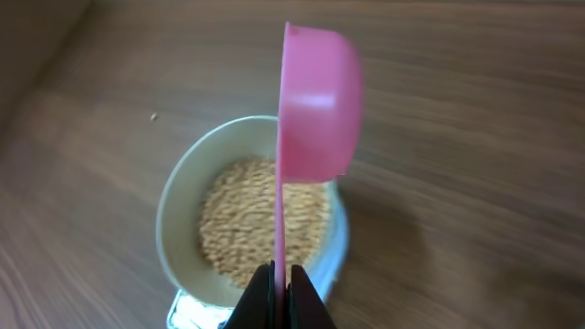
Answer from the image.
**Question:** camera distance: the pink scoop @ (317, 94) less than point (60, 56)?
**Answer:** yes

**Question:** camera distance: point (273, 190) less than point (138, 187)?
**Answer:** yes

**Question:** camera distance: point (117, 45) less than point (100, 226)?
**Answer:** no

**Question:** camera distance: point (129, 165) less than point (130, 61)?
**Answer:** yes

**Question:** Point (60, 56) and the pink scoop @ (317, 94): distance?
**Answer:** about 894 millimeters

